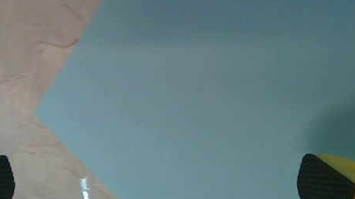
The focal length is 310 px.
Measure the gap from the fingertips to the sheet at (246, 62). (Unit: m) 0.045 metres
